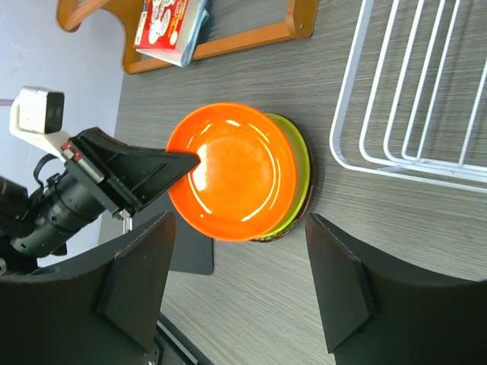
fingers to the orange plate seen at (236, 197) forward along the gripper's pointing direction (meters):
0.119
the orange plate seen at (236, 197) horizontal offset from tool tip (meters; count right as positive):
-0.007
